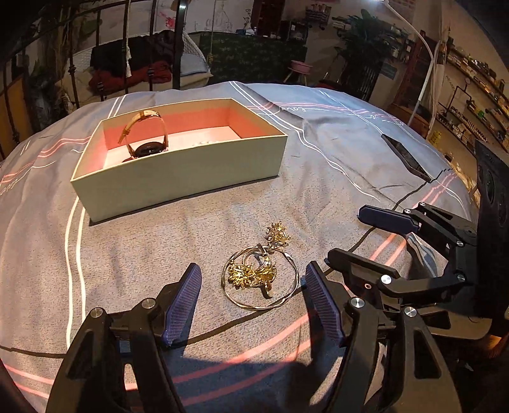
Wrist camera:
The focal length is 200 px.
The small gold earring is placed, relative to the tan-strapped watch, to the right in this shot.
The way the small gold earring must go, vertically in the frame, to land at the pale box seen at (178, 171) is up.
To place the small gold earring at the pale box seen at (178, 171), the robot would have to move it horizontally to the left in the image.
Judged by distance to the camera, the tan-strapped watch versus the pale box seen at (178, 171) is farther.
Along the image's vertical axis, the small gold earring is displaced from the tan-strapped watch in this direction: down.
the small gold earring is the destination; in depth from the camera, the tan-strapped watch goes closer
